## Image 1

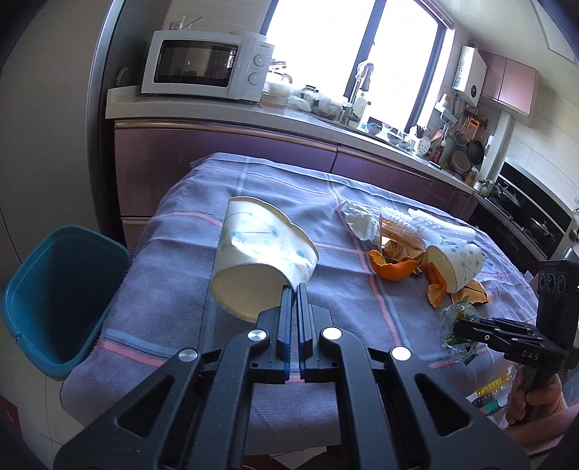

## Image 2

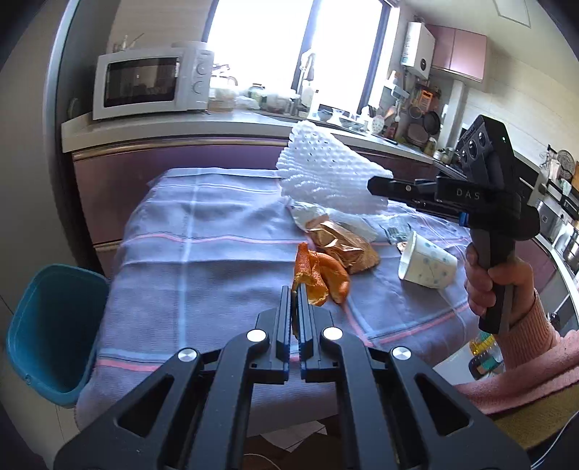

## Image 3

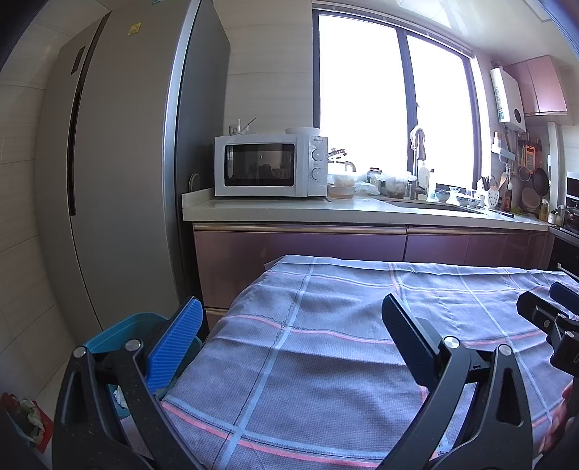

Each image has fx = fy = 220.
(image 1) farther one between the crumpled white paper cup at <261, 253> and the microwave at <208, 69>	the microwave
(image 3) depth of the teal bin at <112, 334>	27 centimetres
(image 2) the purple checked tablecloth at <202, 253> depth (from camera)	24 centimetres
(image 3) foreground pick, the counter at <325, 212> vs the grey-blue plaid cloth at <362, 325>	the grey-blue plaid cloth
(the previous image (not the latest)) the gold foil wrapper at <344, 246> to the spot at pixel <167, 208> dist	26 centimetres
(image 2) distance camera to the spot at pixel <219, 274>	22 centimetres
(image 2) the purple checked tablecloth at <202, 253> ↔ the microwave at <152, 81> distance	72 centimetres
